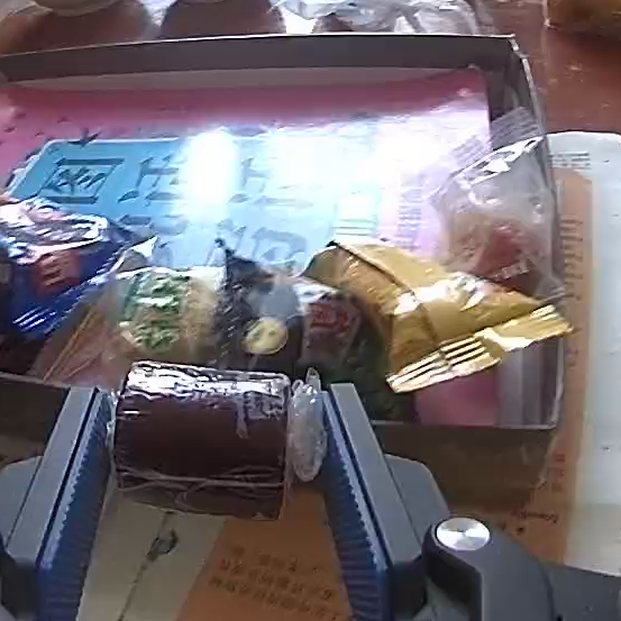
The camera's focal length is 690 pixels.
depth of the dark roll seen at x=195, y=436
I need it in cm. Roughly 10.6 centimeters
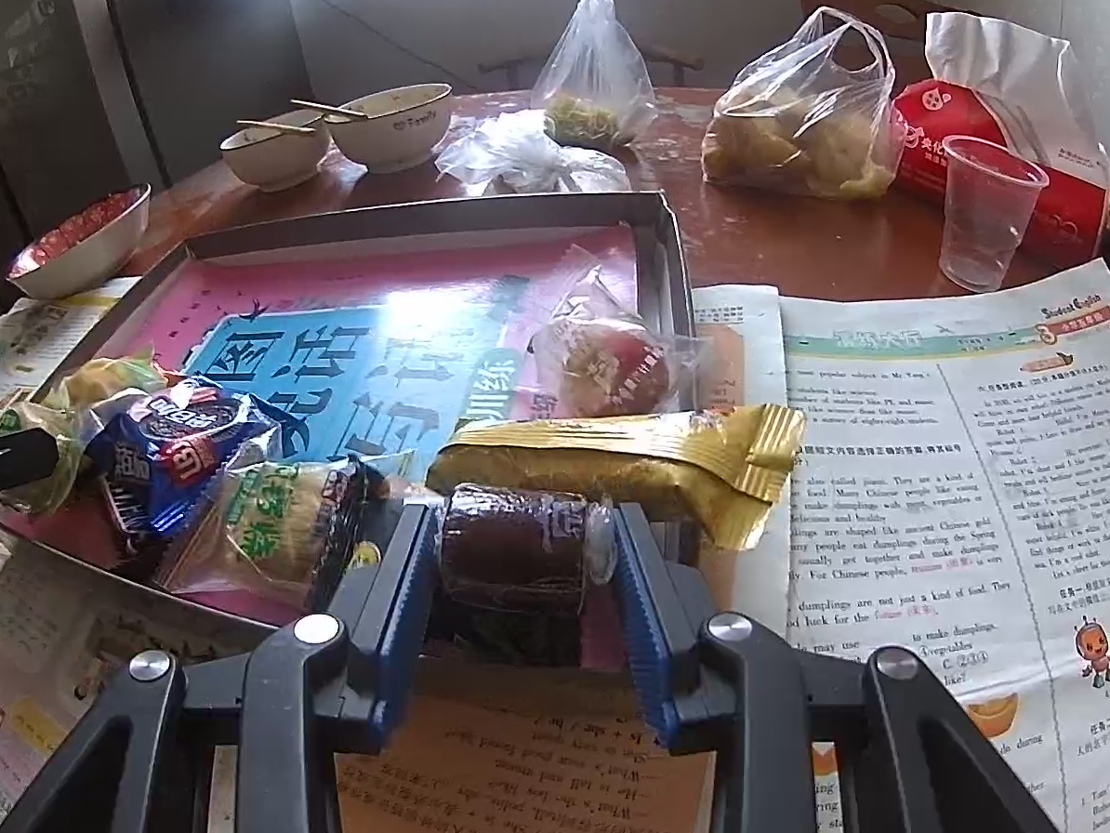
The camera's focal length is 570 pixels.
depth of the plastic cup
I need it in cm. Roughly 20.9 centimeters
